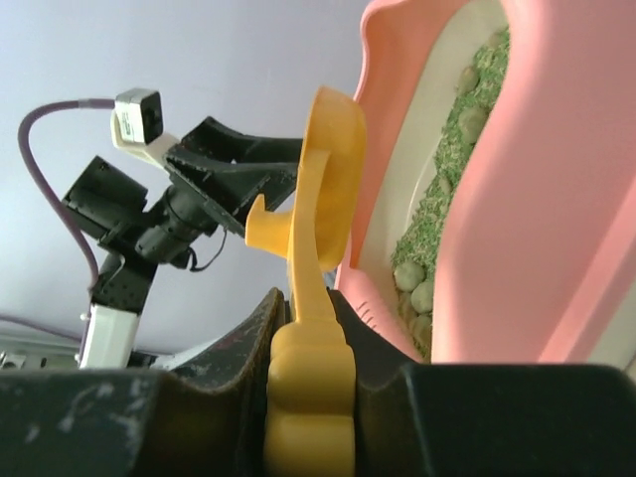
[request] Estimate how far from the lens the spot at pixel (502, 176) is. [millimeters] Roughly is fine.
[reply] approximately 160 mm
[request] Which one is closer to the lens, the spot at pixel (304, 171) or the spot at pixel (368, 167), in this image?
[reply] the spot at pixel (304, 171)
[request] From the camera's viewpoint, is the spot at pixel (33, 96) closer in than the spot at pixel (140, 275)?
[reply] no
